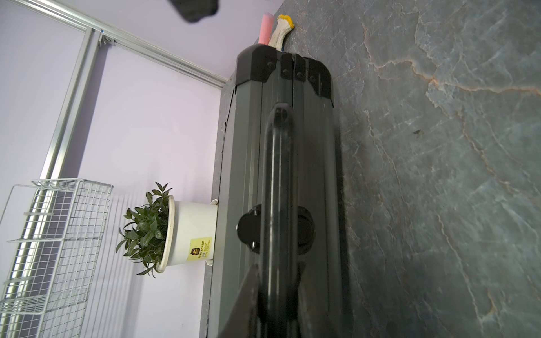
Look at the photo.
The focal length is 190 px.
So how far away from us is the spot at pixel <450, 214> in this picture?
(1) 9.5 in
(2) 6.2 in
2
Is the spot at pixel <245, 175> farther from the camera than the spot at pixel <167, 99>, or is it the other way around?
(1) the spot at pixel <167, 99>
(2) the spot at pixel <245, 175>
1
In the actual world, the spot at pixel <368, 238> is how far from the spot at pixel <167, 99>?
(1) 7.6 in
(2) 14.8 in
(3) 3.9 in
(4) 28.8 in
4
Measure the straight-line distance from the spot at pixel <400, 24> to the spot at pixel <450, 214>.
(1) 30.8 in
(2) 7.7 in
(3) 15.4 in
2
